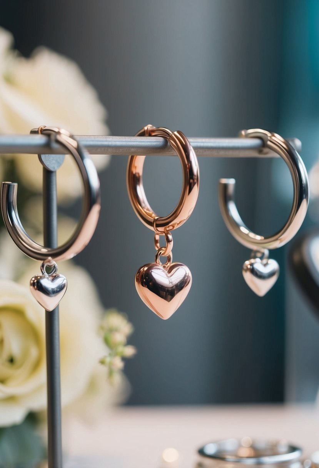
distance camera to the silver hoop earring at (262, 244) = 6 inches
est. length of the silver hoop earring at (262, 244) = 1 inch
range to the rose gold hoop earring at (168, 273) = 5 inches
